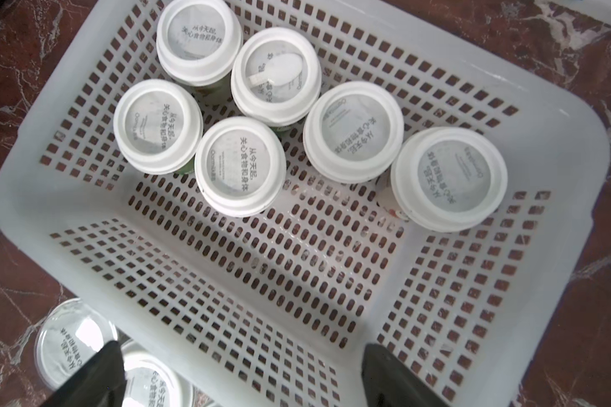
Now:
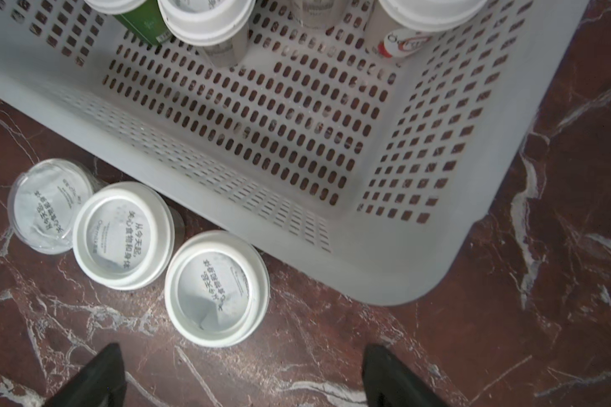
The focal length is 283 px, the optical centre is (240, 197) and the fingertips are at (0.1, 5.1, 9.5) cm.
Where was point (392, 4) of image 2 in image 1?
[407, 206]
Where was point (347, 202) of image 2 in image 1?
[356, 346]
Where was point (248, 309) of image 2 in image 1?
out of view
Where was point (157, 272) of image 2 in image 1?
out of view
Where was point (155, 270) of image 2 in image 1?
out of view
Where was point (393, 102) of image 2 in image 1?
[402, 255]
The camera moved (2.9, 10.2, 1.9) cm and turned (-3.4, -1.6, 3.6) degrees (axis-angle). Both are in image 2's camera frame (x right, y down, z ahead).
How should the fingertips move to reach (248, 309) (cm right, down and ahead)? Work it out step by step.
Match in image 1: out of view, so can't triangulate
Depth ~ 18.2 cm
Right of the camera ~ 0.5 cm
Down from the camera ~ 6.7 cm
Offset = (right, down, depth) - fingertips = (0.5, 6.7, 18.2) - (0.1, 5.1, 9.5) = (0.4, 1.6, 8.7) cm
Would closing now pinch that exact spot? no
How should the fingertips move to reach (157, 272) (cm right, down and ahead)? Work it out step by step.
Match in image 1: out of view, so can't triangulate
Depth ~ 20.1 cm
Right of the camera ~ -5.9 cm
Down from the camera ~ 4.9 cm
Offset = (right, down, depth) - fingertips = (-5.9, 4.9, 20.1) - (0.1, 5.1, 9.5) = (-6.0, -0.2, 10.6) cm
Would closing now pinch that exact spot? no
